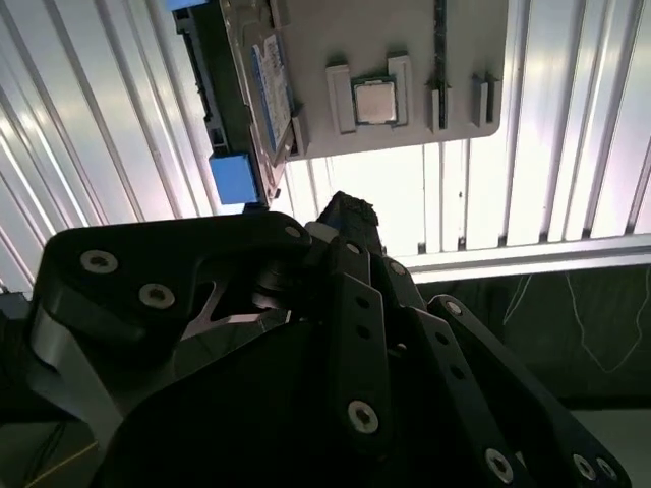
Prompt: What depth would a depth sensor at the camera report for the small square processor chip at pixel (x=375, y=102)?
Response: approx. 321 mm

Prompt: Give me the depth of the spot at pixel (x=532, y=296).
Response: approx. 1464 mm

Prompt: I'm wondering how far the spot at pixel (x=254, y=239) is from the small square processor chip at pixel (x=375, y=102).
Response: approx. 250 mm

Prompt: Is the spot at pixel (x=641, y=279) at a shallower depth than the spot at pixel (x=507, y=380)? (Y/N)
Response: N

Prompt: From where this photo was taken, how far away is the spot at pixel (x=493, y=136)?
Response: approx. 349 mm

